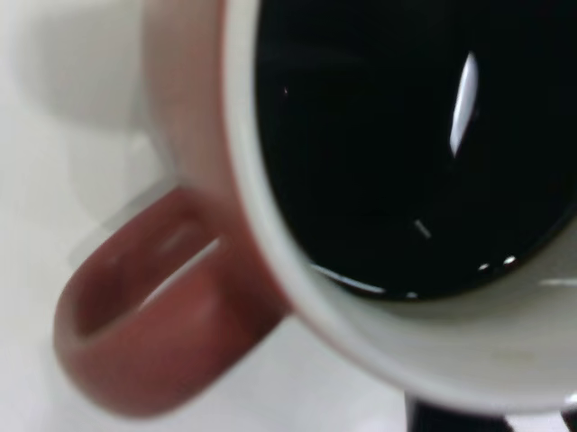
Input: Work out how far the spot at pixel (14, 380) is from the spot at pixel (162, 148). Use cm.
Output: Around 7.9 cm, point to point.
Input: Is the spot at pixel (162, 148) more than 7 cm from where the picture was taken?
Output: Yep
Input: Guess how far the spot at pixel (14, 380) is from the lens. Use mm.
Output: Somewhere near 161 mm.
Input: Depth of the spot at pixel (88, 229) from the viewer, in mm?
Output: I'd estimate 155 mm.
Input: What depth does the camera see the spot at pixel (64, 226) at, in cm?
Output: It's roughly 15.3 cm from the lens.
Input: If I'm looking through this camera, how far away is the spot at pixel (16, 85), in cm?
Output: About 14.2 cm.
